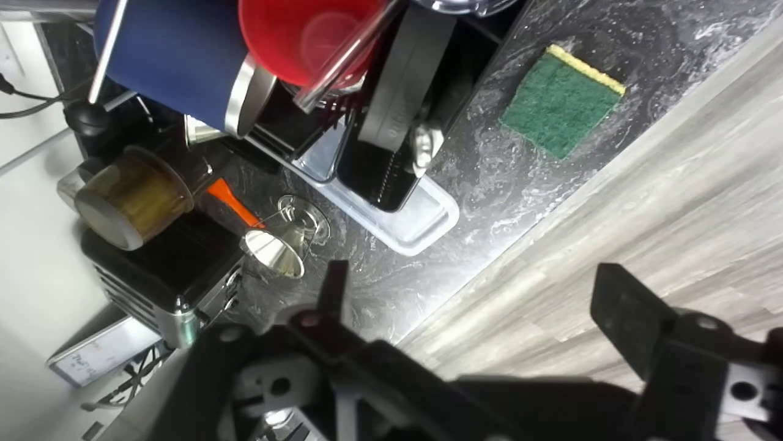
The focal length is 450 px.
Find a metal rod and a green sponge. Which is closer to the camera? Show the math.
Metal rod: at (115, 25), depth ≈ 27.4 cm
Green sponge: at (566, 97), depth ≈ 37.3 cm
Depths: 27.4 < 37.3
Closer: metal rod
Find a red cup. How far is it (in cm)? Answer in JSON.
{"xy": [295, 29], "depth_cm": 30.5}
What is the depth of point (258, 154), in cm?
63.7
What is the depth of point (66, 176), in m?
0.724
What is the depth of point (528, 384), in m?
0.095
